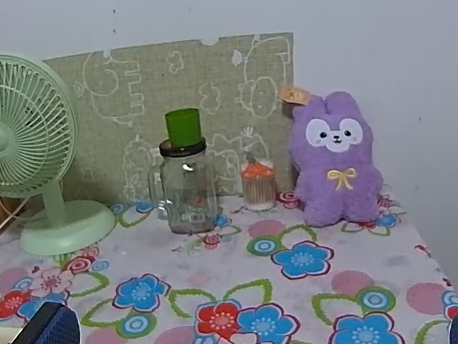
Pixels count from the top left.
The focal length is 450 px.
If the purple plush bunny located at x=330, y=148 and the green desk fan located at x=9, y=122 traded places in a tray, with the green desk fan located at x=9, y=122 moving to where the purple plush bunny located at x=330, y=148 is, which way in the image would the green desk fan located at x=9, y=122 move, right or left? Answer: right
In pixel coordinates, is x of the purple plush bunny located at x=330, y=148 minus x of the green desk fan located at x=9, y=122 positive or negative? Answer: positive
